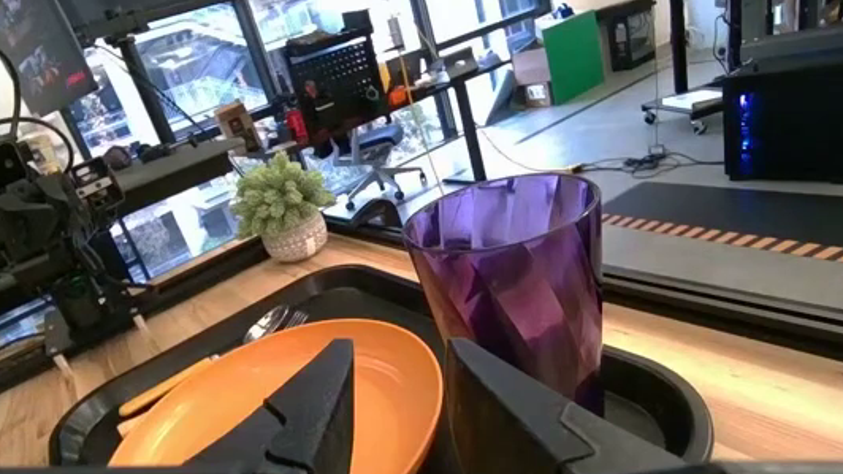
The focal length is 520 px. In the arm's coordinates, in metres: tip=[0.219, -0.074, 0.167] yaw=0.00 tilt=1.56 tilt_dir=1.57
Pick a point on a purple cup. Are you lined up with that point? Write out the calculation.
Purple cup: at (525, 308)
Spot straight below the gripper: below the picture
Offset right in the picture ≈ 0.046 m
Offset up in the picture ≈ 0.100 m
Picture right, in the arm's axes = (cos(yaw), sin(yaw)) = (cos(0.00), sin(0.00)) = (1.000, 0.000)
Picture up, in the arm's axes = (-sin(yaw), cos(yaw)) = (0.000, 1.000)
Move = offset right * picture right + offset up * picture up = 0.046 * (1.000, 0.000) + 0.100 * (0.000, 1.000) = (0.046, 0.100) m
Target = tip + move = (0.219, -0.074) + (0.046, 0.100) = (0.265, 0.026) m
Distance to move = sqrt(0.046^2 + 0.100^2) = 0.110 m
Lined up (within 0.02 m)? 0.110 >= 0.02, so no
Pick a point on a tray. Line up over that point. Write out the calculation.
Tray: at (655, 403)
Spot straight below the gripper: below the picture
Offset right in the picture ≈ 0.121 m
Offset up in the picture ≈ 0.160 m
Picture right, in the arm's axes = (cos(yaw), sin(yaw)) = (cos(0.00), sin(0.00)) = (1.000, 0.000)
Picture up, in the arm's axes = (-sin(yaw), cos(yaw)) = (0.000, 1.000)
Move = offset right * picture right + offset up * picture up = 0.121 * (1.000, 0.000) + 0.160 * (0.000, 1.000) = (0.121, 0.160) m
Target = tip + move = (0.219, -0.074) + (0.121, 0.160) = (0.340, 0.086) m
Distance to move = sqrt(0.121^2 + 0.160^2) = 0.201 m
Lined up before the move (within 0.02 m)? 0.201 >= 0.02, so no
